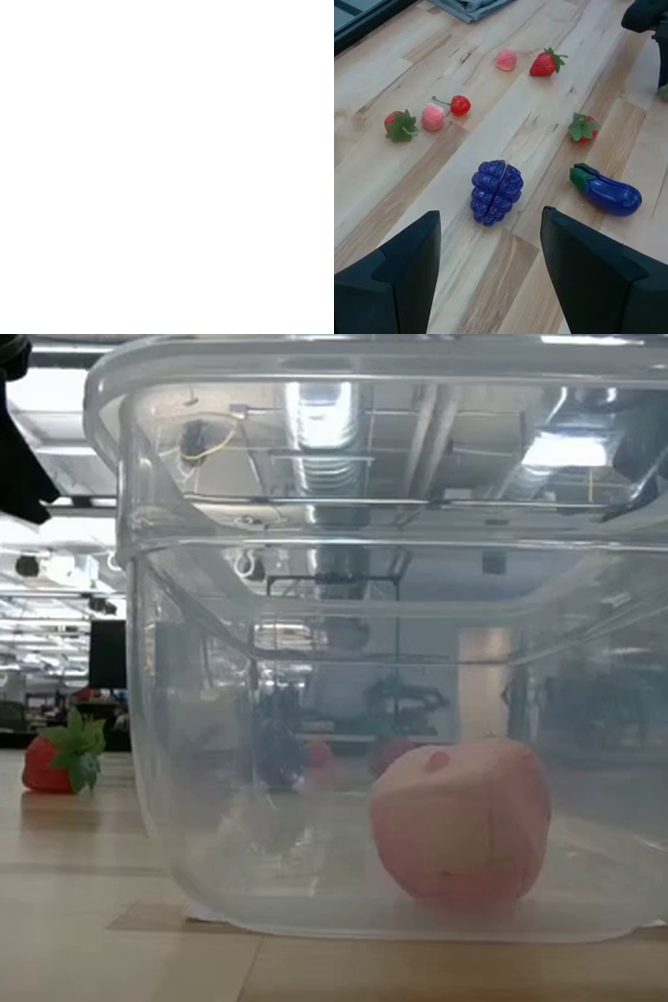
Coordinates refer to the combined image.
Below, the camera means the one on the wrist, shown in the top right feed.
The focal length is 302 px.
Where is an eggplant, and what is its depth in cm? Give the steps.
Pixel: (607, 189)
Edge pixels: (596, 206), (609, 178)
Size in the image = √((609 - 596)² + (206 - 178)²) = 31 px
True size ≈ 3.2 cm
Depth = focal length × true size / size in the image = 302 × 3.2 / 31 = 31.2 cm
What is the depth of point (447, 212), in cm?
30.6
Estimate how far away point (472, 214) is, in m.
0.307
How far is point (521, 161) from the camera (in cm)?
34.7
